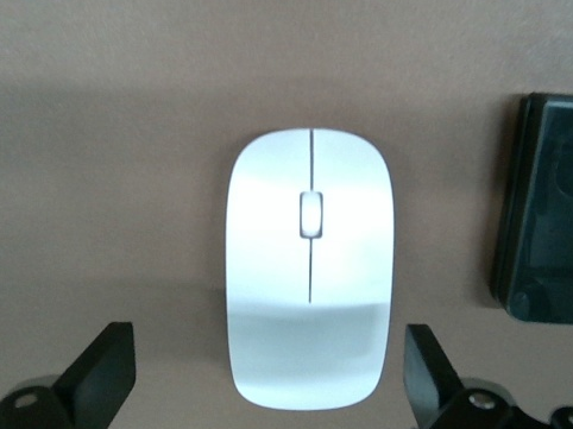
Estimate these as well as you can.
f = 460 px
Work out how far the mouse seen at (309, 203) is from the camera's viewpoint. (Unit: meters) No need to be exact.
I'd estimate 0.15 m.
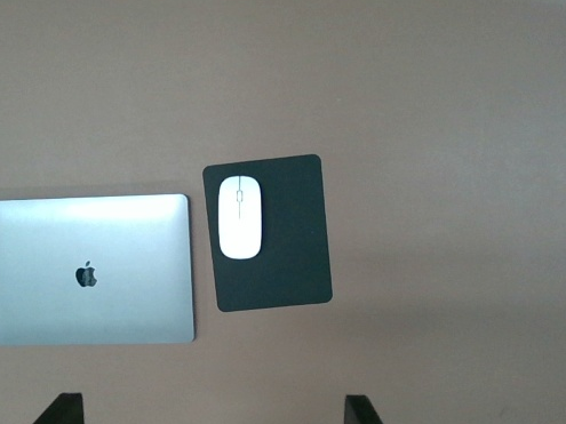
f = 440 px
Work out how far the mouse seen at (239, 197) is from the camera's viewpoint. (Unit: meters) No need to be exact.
I'd estimate 0.61 m.
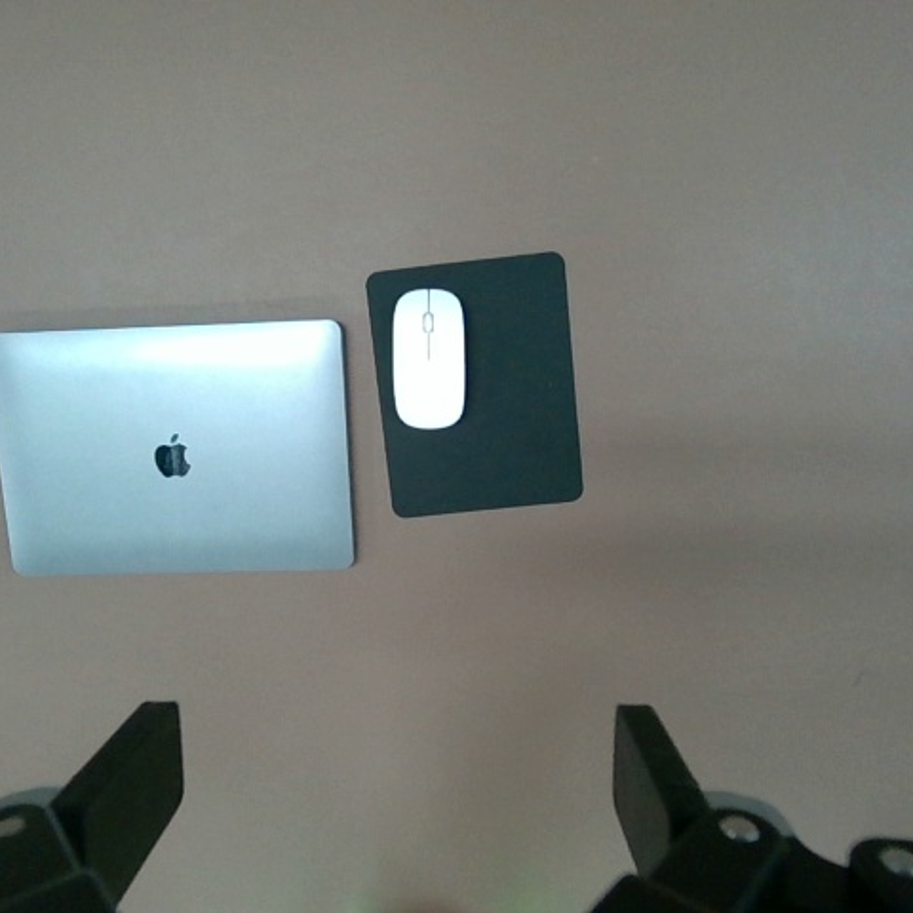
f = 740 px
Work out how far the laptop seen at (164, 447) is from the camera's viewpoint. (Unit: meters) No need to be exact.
I'd estimate 0.63 m.
